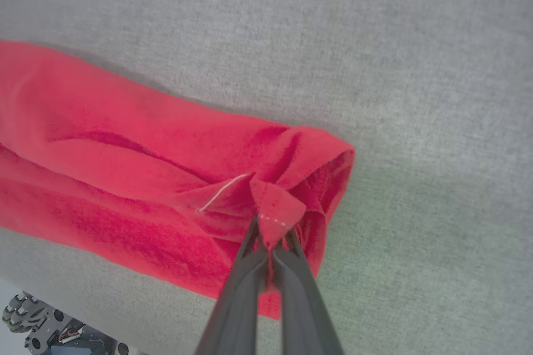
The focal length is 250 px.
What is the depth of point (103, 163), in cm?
13.2
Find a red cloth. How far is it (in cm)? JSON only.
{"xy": [94, 160], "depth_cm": 13.3}
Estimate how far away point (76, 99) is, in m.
0.137
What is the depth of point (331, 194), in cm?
12.6
